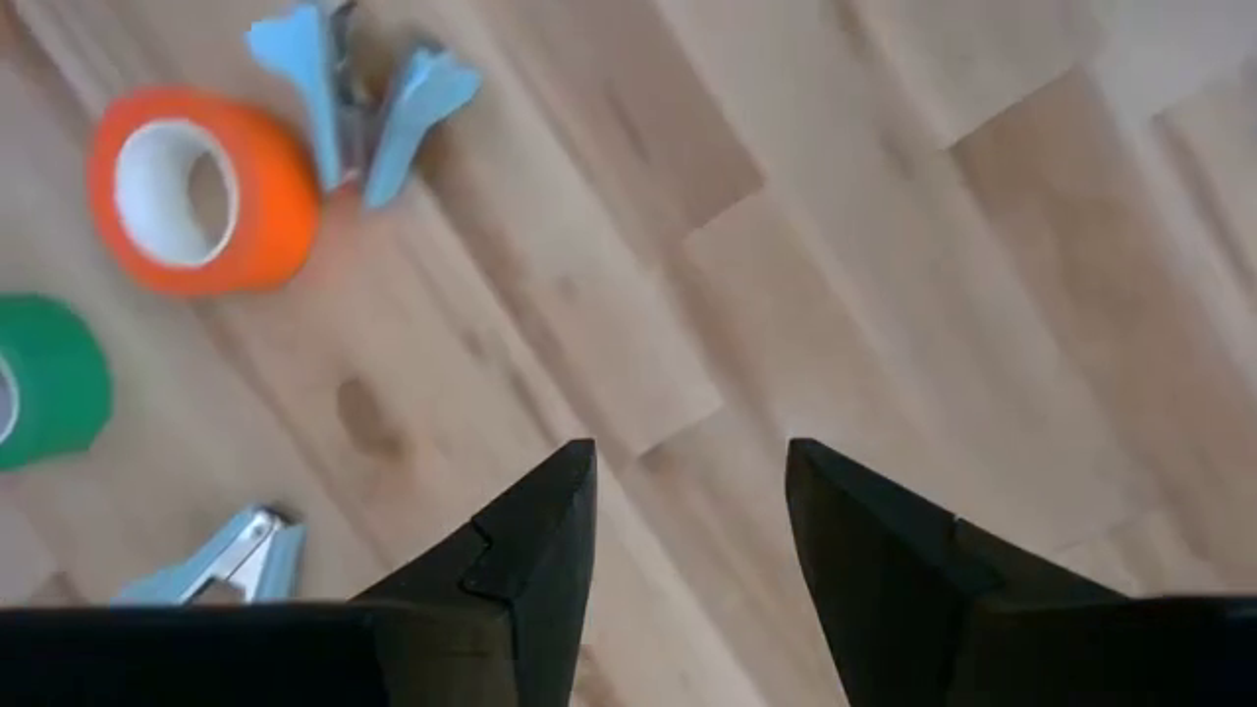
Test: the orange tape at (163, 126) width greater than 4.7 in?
No
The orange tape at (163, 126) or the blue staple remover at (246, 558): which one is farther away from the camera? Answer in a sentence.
The blue staple remover is further.
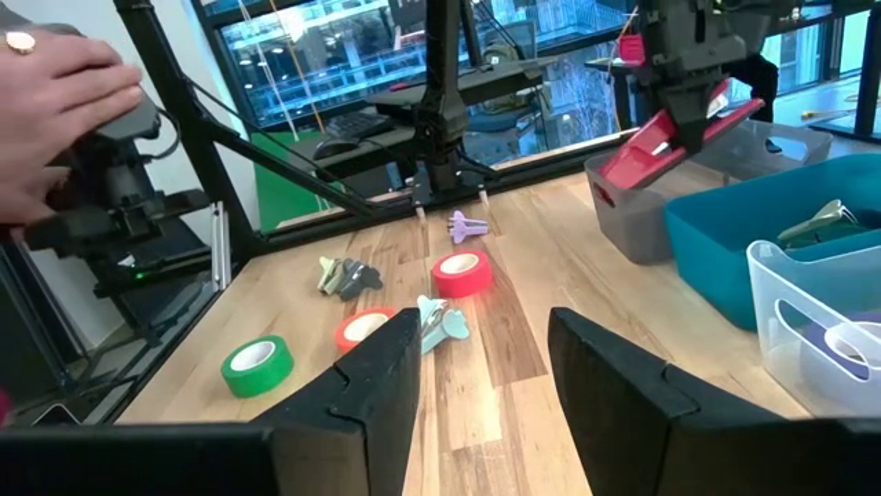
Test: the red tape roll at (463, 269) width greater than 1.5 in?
Yes
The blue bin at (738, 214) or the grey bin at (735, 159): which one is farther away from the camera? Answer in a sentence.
The grey bin is further.
